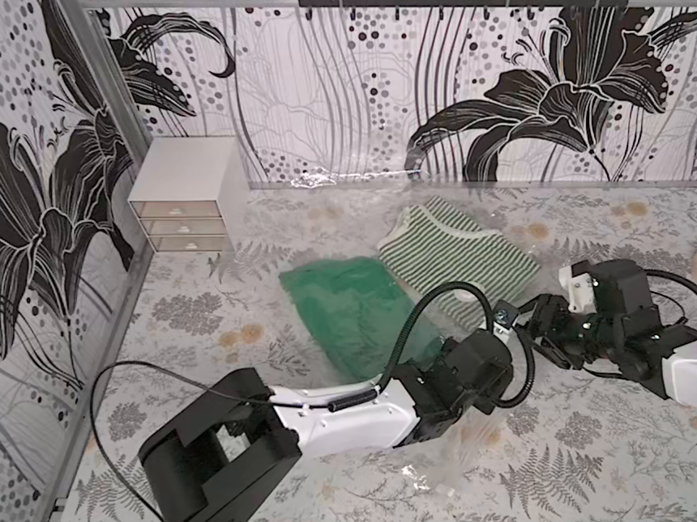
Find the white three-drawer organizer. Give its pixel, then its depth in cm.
(188, 193), 102.5 cm
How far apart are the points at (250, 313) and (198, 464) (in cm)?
57.0
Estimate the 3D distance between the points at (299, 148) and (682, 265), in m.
0.774
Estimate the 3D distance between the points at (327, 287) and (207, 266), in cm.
24.8
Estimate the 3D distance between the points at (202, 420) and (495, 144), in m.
0.867
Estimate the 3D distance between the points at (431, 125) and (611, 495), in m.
0.717
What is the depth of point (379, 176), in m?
1.254
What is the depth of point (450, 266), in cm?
110.1
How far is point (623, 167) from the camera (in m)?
1.253
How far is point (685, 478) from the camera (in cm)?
85.4
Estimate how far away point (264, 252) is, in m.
1.130
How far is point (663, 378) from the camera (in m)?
0.637
